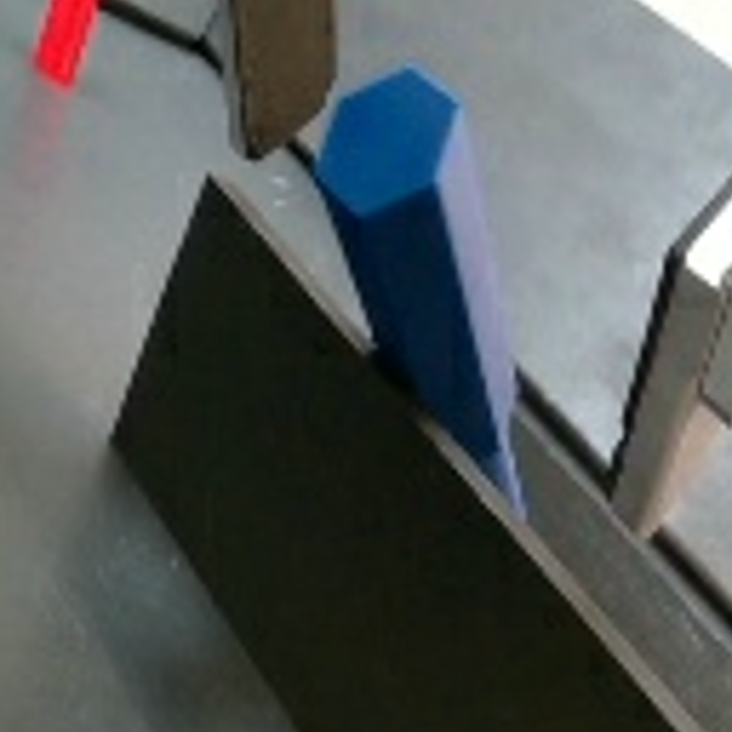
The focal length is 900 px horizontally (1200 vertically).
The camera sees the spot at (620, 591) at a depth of 20.2 centimeters.
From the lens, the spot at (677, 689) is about 19.0 centimeters away.
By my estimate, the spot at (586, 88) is 47.3 centimeters from the camera.
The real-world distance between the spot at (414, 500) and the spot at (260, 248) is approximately 4.8 centimeters.
